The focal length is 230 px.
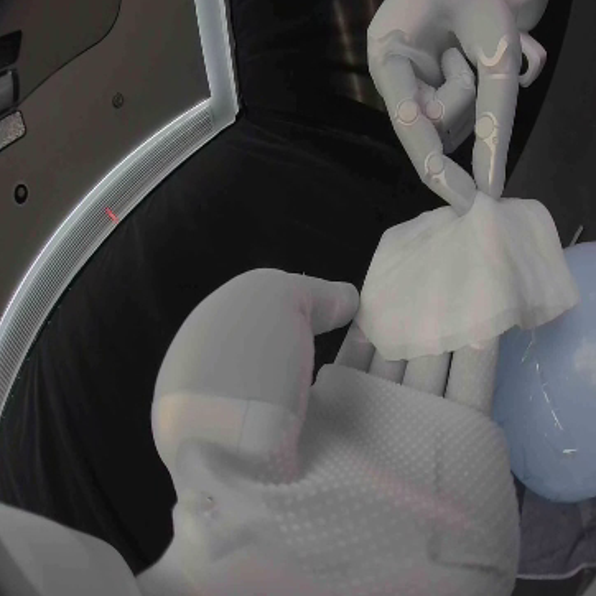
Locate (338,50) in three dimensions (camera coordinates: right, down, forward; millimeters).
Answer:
(170, -899, 754)

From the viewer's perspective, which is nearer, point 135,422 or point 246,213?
point 135,422

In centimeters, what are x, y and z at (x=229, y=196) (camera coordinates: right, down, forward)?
(-32.2, -36.8, 97.1)

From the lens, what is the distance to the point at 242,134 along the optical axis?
1.171 metres

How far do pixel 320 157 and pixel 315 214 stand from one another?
1.041 ft

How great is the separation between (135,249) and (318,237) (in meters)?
0.868

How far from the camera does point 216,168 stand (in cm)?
107.0

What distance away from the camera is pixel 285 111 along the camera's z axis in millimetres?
1080

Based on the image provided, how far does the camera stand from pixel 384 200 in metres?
0.856

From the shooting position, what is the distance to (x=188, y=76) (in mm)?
937

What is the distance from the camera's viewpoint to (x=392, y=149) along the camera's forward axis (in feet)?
2.934

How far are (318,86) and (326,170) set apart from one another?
0.372 meters

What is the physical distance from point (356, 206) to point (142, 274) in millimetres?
951

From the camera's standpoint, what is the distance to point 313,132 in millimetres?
1050

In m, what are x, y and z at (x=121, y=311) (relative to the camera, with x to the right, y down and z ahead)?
(-0.750, 0.068, 0.794)

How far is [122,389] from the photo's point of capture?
0.671 metres

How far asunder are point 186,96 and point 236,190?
2.031ft

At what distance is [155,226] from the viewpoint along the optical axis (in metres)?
0.962

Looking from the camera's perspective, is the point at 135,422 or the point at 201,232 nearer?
the point at 135,422

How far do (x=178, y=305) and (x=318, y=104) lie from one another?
0.998 meters

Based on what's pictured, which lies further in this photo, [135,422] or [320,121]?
[320,121]
